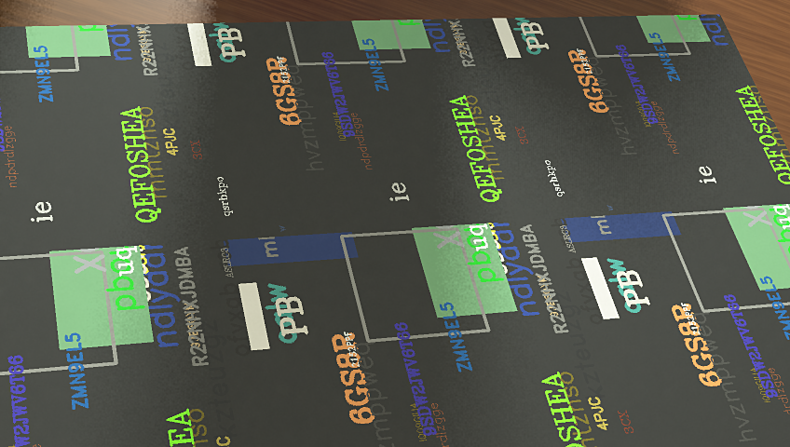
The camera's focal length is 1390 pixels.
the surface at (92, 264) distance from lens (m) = 0.34
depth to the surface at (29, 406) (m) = 0.31
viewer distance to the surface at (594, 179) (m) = 0.39
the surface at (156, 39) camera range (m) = 0.39
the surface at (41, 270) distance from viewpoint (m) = 0.34
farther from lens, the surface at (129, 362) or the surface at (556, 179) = surface at (556, 179)
